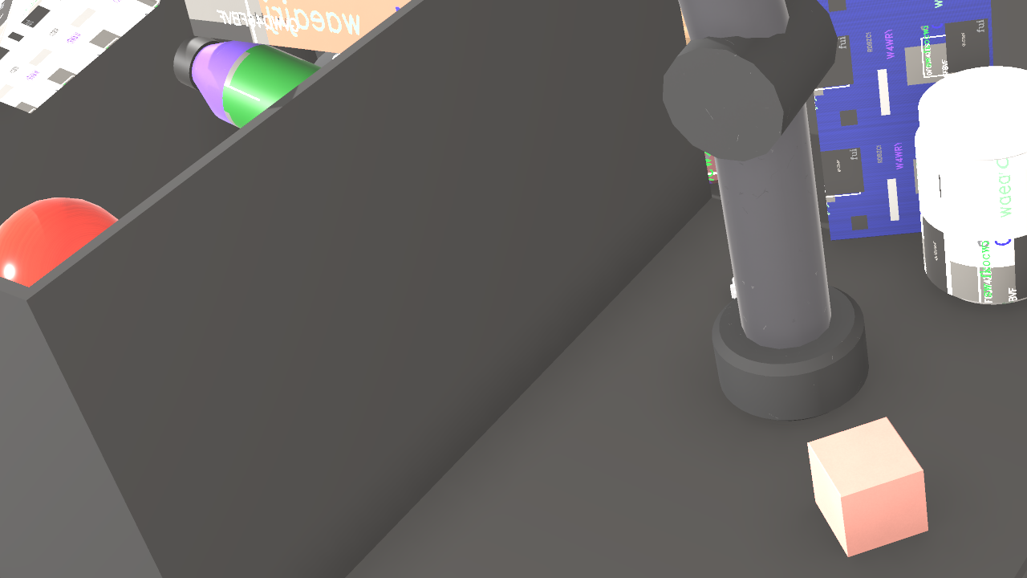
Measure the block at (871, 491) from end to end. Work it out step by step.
Real size ≈ 5.0 cm
Endpoints: (850, 428), (888, 542)
Size in the image = √((888 - 850)² + (542 - 428)²) = 120 px
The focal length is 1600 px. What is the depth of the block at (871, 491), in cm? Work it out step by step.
Depth = focal length × real size / size in the image = 1600 × 5.0 / 120 = 66.7 cm
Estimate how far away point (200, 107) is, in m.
0.986
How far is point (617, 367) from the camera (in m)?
0.809
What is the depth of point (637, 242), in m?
0.861
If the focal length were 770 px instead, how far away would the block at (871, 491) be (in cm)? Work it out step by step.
Depth = focal length × real size / size in the image = 770 × 5.0 / 120 = 32.1 cm
